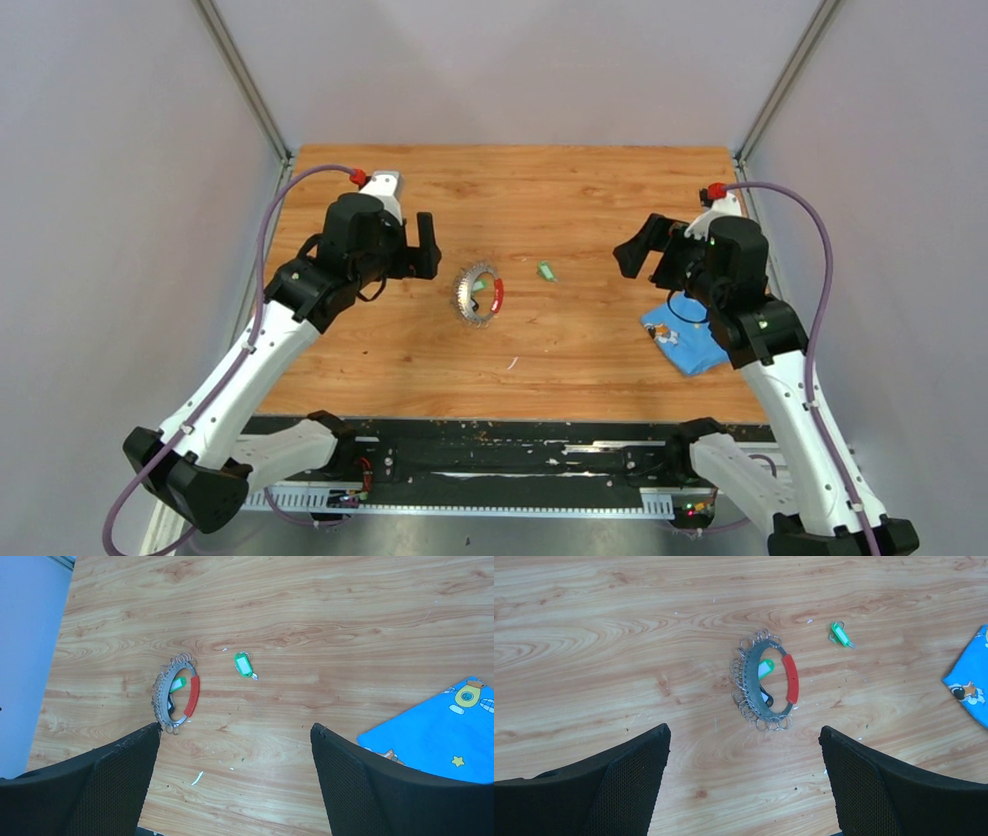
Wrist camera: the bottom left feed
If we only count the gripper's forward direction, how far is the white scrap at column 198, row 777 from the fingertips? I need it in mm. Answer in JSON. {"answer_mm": 94}
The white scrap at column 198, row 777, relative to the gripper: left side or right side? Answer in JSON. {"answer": "left"}
